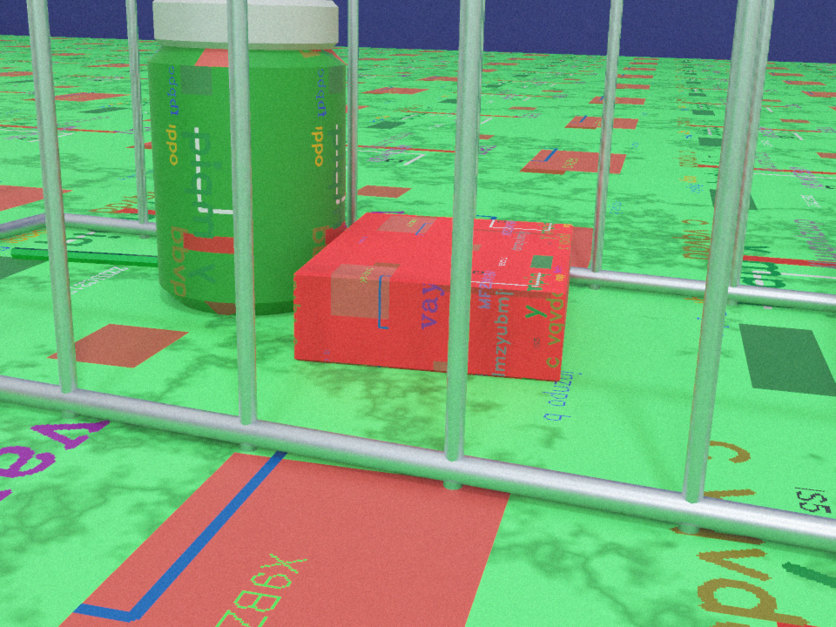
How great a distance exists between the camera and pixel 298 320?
0.279 meters

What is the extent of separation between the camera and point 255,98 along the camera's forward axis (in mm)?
298

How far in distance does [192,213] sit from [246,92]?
0.116 m

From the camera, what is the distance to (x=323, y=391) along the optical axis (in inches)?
10.27

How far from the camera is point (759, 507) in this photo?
18.9 cm

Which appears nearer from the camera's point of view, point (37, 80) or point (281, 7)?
point (37, 80)

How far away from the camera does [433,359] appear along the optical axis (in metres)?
0.275

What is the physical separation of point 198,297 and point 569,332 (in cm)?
12.0

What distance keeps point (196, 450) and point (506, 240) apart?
13.6 centimetres

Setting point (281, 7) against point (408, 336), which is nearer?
point (408, 336)

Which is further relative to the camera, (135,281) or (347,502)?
(135,281)

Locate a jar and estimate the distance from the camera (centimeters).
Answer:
(279, 147), 30.5 centimeters

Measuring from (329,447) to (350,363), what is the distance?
6.7cm

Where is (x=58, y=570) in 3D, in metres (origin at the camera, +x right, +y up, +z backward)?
(-0.064, -0.046, -0.175)

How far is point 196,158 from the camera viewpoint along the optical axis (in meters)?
0.305

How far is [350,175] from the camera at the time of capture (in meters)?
0.386

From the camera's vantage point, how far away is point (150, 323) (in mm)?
313

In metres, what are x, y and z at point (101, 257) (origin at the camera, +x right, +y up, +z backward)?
(-0.123, 0.022, -0.382)
